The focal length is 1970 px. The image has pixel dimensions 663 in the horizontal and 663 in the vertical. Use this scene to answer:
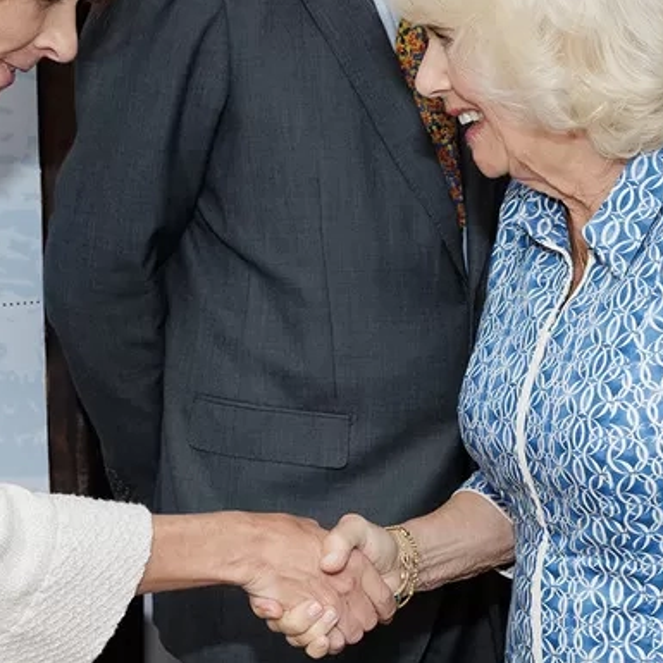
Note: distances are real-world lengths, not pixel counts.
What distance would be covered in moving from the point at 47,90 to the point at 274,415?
0.66 metres

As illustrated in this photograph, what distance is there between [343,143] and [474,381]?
1.56 ft

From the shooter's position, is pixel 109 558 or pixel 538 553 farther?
pixel 538 553

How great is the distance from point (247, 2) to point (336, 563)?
759 mm

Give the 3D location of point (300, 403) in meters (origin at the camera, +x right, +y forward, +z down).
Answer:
(-0.04, 2.41, 0.09)

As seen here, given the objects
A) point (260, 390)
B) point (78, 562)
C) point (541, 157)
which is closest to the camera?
point (78, 562)

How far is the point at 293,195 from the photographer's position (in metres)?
2.40

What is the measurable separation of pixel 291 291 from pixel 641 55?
687mm

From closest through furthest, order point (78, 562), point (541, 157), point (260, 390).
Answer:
point (78, 562) < point (541, 157) < point (260, 390)

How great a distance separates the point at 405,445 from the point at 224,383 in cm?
23

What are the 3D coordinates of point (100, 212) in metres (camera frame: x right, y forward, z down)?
(-0.28, 2.38, -0.14)

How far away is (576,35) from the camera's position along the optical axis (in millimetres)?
1858

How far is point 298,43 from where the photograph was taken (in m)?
2.42

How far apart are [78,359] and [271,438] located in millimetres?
281

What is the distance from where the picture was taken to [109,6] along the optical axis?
2402 mm

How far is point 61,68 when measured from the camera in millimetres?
2794

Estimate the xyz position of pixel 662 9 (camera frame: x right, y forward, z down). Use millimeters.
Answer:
(308, 1859, -301)

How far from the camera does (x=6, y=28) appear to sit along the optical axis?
1726 mm

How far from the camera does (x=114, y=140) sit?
93.4 inches

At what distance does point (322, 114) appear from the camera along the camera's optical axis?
7.91 feet

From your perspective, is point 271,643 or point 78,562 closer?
point 78,562

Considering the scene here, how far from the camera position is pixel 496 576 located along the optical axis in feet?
8.66

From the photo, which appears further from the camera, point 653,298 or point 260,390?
point 260,390
